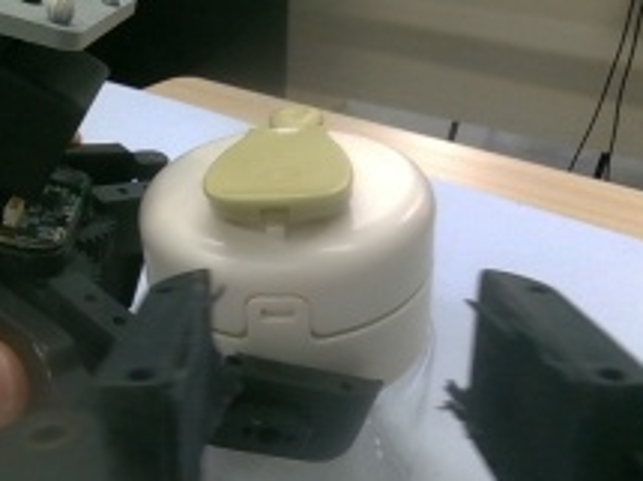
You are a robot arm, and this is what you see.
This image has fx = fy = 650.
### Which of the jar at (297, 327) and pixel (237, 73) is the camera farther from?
pixel (237, 73)

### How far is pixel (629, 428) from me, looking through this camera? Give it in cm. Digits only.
7.4

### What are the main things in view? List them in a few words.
bottle with cream lid, black gripper parts, circuit board, table, cables

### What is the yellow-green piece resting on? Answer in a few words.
on top of the cream lid

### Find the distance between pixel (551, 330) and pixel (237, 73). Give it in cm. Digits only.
122.5

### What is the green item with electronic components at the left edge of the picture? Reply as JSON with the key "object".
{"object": "circuit board"}

